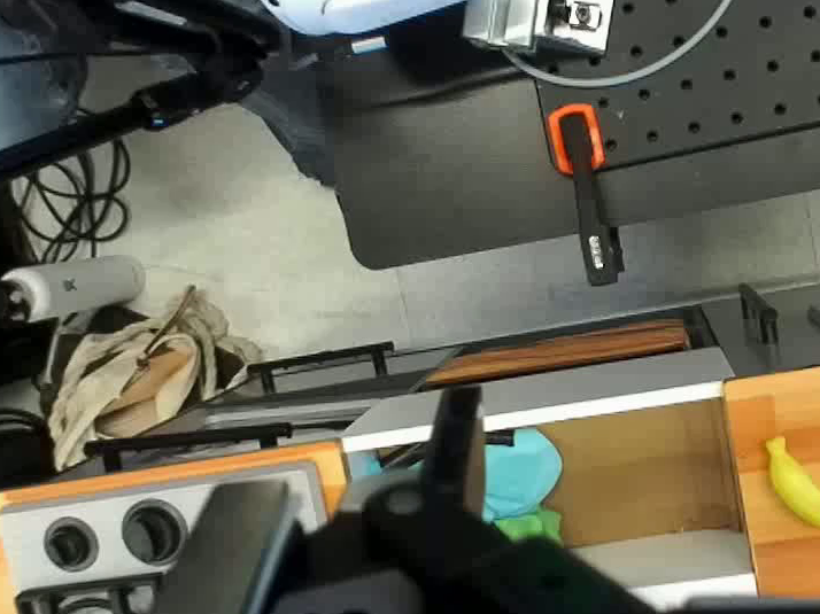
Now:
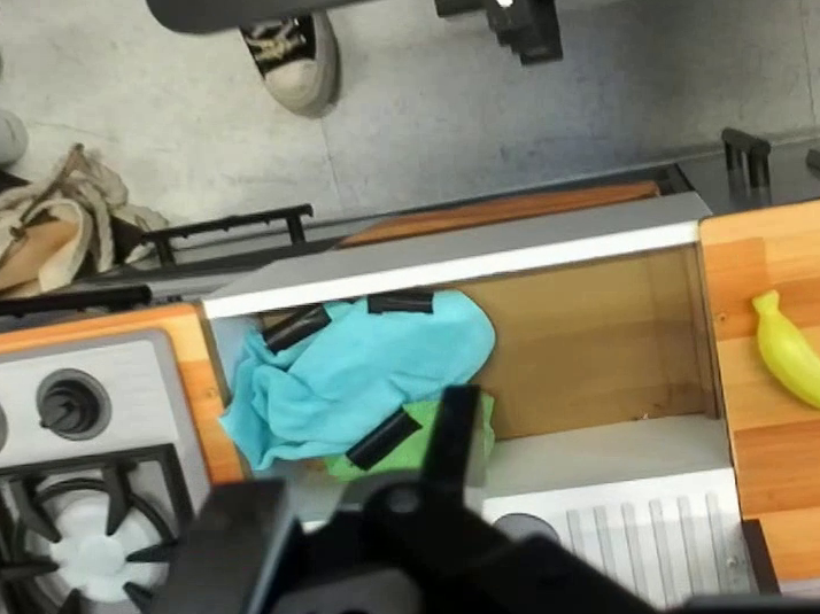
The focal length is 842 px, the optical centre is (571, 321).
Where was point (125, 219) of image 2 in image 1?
[226, 349]
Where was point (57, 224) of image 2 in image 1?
[172, 354]
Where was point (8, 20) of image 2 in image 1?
[138, 181]
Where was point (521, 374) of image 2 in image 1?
[583, 494]
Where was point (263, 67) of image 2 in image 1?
hidden
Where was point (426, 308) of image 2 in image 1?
[509, 441]
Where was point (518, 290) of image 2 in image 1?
[580, 428]
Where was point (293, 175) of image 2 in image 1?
[370, 310]
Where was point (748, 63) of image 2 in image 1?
[760, 219]
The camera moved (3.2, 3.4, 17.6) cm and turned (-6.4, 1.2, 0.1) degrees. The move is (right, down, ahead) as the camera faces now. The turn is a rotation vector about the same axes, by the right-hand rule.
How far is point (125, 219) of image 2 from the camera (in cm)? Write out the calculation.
Same point in image 1: (226, 349)
Lens distortion: small
Corrected for the turn = (226, 349) rotated by (6.4, -1.2, -0.1) degrees = (204, 255)
Shift in x = 204 − 125 = 79 px
Pixels from centre = 204 − 571 = -367 px
Depth = (focal length × move right − pixels from centre × move ahead) ÷ shift = (842 × 3.2 − (-367) × 17.6) ÷ 79 = (2694.4 − (-6459.2)) ÷ 79 = 9153.6 ÷ 79 = 115.9 cm
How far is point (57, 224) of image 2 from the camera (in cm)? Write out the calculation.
Same point in image 1: (172, 354)
Lens distortion: small
Corrected for the turn = (172, 354) rotated by (6.4, -1.2, -0.1) degrees = (149, 260)
Shift in x = 149 − 57 = 92 px
Pixels from centre = 149 − 571 = -422 px
Depth = (focal length × move right − pixels from centre × move ahead) ÷ shift = (842 × 3.2 − (-422) × 17.6) ÷ 92 = (2694.4 − (-7427.2)) ÷ 92 = 10121.6 ÷ 92 = 110.0 cm
